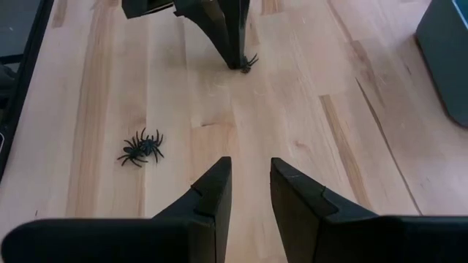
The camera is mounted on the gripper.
axial distance tip to the black spider at [246, 68]: 173 mm
